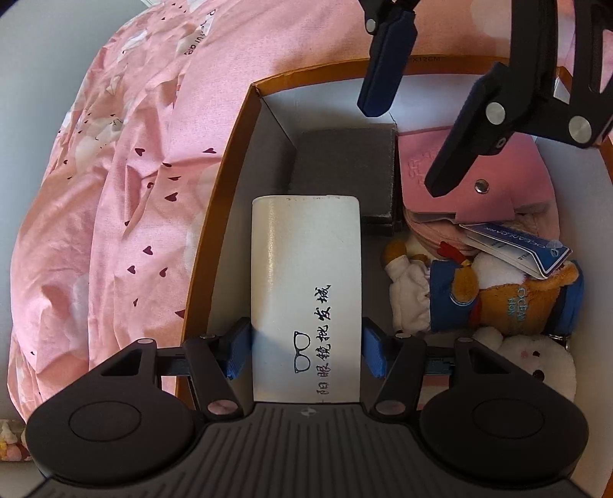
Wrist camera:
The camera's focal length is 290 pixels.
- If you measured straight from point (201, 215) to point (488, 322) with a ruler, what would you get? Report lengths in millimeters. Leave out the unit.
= 237
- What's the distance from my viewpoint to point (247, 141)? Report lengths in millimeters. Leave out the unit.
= 164
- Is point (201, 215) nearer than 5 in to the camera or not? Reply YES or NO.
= NO
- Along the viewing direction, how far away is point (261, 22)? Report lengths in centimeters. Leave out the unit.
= 18.1
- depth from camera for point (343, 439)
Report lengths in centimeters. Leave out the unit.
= 4.9
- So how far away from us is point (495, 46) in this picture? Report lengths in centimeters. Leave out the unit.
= 12.7
